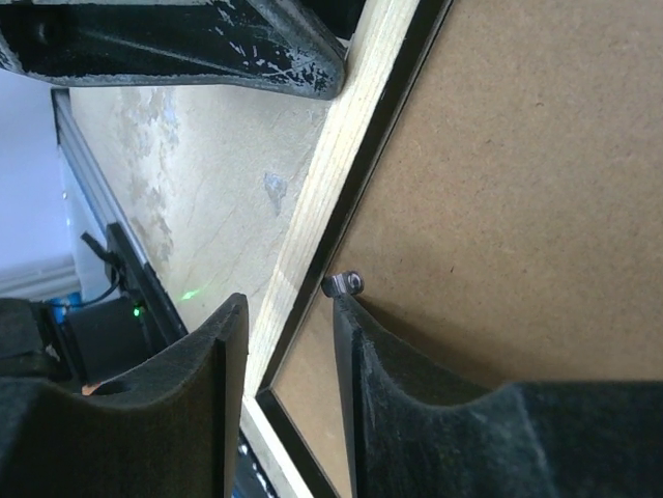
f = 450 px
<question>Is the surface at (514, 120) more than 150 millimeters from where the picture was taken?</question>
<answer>no</answer>
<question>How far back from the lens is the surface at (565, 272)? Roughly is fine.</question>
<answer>9 centimeters</answer>
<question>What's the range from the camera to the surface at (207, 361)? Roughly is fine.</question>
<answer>9 centimeters</answer>
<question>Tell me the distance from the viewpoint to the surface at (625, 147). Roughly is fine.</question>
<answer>8 centimeters</answer>
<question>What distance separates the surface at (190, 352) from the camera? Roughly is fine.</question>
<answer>9 centimeters</answer>
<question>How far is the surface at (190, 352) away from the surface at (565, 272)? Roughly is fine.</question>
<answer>8 centimeters</answer>
